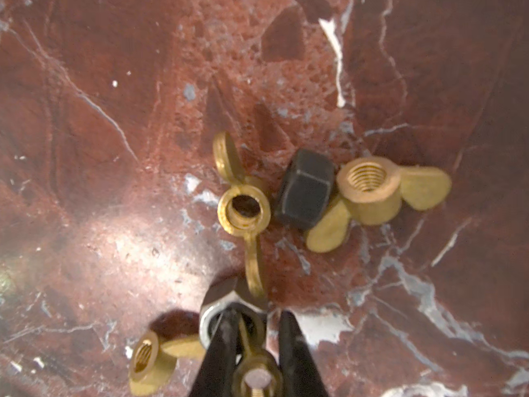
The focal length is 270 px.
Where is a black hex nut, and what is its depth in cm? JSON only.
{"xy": [308, 179], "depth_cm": 7.7}
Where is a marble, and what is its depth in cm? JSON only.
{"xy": [76, 47], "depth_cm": 9.6}
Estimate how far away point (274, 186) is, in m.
0.098
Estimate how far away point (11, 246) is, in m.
0.110
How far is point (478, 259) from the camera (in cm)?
9.7
